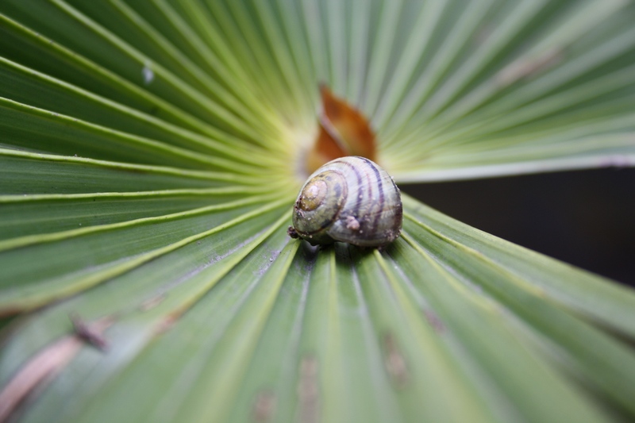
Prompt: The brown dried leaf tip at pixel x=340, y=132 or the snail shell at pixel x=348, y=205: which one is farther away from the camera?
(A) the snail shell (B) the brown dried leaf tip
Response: (B) the brown dried leaf tip

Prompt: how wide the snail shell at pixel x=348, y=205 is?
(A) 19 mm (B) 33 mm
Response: (A) 19 mm

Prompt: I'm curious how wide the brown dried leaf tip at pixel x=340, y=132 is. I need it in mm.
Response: 13 mm.

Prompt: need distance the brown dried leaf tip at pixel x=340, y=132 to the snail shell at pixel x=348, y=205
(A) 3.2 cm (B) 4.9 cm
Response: (A) 3.2 cm

